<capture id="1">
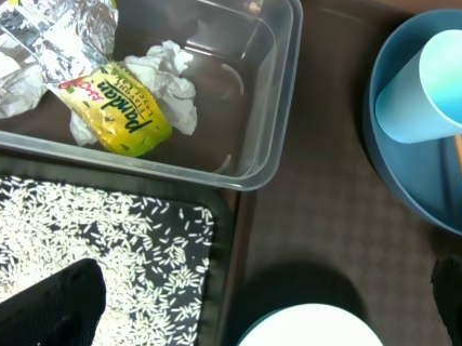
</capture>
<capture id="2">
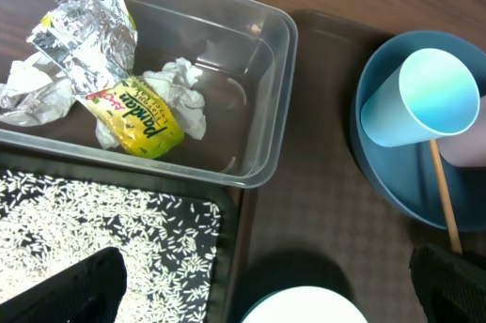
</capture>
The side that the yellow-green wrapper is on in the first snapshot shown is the left.
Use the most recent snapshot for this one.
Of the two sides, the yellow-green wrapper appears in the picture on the left.
